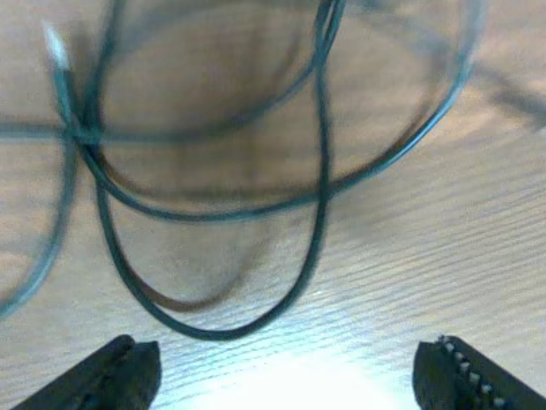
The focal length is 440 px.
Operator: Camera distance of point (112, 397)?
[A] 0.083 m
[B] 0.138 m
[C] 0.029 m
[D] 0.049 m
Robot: [A]
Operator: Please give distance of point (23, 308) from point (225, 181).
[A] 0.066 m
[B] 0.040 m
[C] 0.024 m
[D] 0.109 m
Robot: [D]
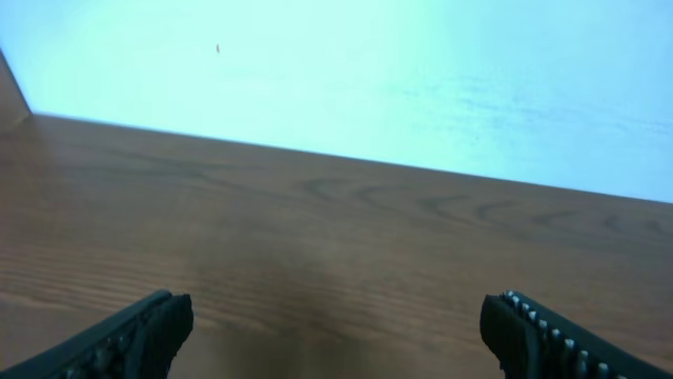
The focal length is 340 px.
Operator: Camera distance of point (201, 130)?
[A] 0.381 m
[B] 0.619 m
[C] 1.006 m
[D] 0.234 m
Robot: [B]
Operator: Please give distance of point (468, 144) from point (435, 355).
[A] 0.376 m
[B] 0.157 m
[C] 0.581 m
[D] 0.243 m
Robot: [A]
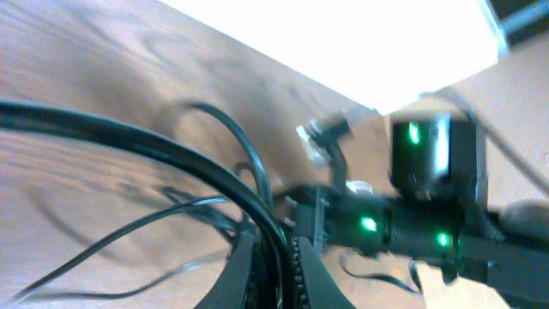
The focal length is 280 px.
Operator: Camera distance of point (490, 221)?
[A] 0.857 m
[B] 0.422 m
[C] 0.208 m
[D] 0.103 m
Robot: [C]
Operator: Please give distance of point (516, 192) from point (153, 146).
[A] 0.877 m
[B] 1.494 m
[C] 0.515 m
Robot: [A]
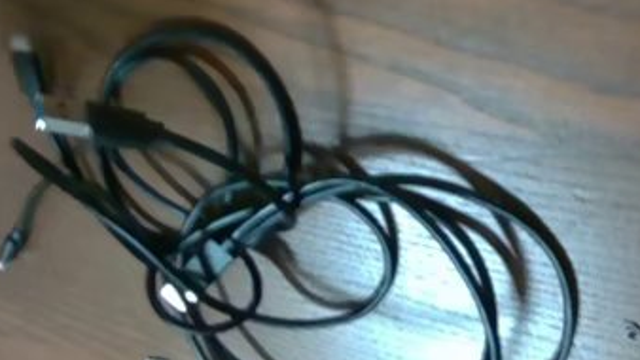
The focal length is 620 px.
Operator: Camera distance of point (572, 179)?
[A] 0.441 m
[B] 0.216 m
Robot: [B]
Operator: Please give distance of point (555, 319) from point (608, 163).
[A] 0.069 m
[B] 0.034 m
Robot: [A]
